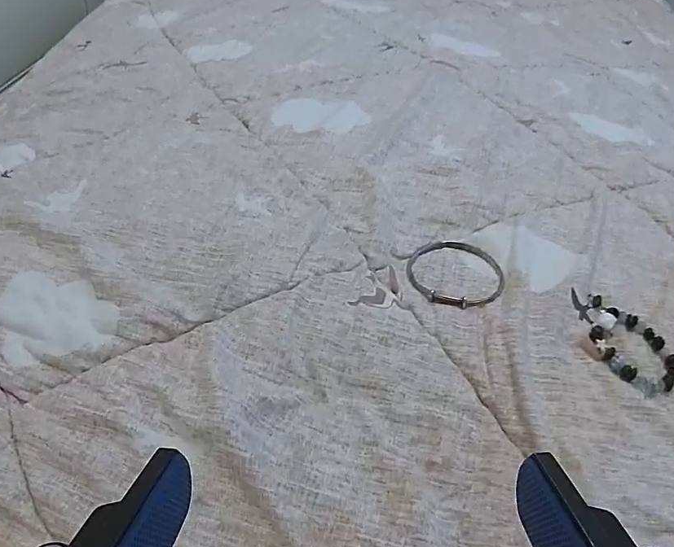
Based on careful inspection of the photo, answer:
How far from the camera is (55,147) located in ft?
1.530

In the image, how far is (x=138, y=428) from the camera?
26.2 centimetres

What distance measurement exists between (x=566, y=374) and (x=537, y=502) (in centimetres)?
22.6

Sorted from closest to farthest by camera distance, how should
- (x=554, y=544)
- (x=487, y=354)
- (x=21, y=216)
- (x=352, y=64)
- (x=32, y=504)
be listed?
1. (x=554, y=544)
2. (x=32, y=504)
3. (x=487, y=354)
4. (x=21, y=216)
5. (x=352, y=64)

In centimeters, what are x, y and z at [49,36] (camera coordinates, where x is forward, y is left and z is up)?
(105.2, 74.8, 63.9)

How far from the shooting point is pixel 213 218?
376mm

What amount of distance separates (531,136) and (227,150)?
1.051ft

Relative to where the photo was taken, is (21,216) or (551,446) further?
(21,216)

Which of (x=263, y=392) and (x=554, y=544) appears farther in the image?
(x=263, y=392)

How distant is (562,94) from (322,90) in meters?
0.337

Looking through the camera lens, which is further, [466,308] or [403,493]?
[466,308]

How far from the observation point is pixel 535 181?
44.0 cm

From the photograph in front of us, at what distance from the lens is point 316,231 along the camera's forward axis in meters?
0.373

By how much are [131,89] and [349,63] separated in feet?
0.915

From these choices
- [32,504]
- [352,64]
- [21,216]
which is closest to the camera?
[32,504]

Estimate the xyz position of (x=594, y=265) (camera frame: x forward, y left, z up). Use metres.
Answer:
(0.360, -0.202, 0.010)

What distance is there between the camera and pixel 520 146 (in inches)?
19.22

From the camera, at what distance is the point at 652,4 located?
1.064 m

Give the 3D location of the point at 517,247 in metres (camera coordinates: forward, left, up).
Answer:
(0.371, -0.139, 0.022)

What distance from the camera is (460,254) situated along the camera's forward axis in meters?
0.366

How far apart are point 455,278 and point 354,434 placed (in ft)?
0.453

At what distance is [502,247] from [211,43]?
544 millimetres

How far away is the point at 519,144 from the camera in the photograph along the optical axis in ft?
1.611
